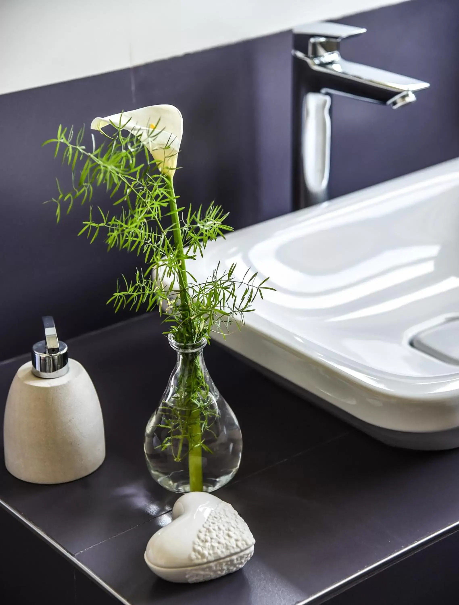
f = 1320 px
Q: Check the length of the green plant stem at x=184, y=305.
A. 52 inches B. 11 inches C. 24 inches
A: B
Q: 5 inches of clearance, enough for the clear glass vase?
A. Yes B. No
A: A
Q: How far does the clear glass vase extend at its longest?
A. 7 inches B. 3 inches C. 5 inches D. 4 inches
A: C
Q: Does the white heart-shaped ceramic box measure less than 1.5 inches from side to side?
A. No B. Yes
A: A
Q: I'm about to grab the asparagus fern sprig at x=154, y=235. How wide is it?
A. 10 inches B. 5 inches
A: B
